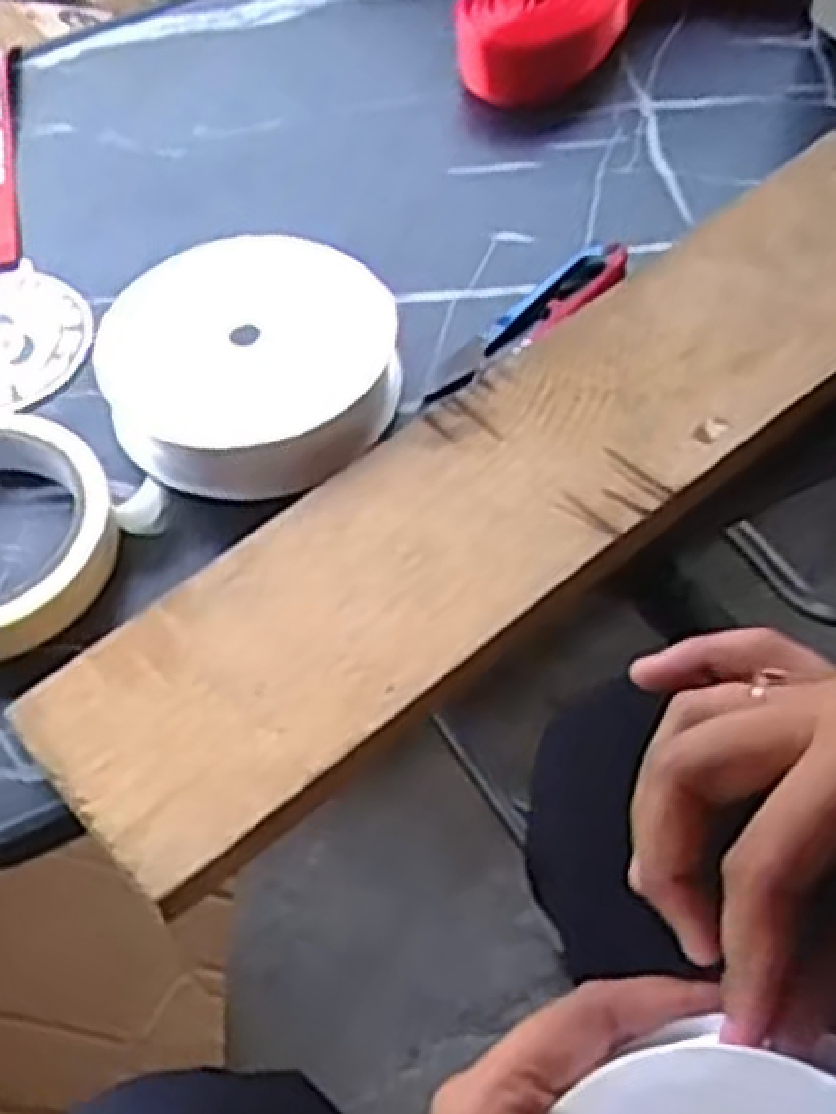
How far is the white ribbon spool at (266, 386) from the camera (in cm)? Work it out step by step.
Edge pixels: (91, 369), (401, 369)
Real size ≈ 11.5 cm
Apparent size = 401 - 91 = 310 px
Focal length ≈ 1320 px
Distance = focal length · real size / apparent size = 1320 · 11.5 / 310 = 49.0 cm
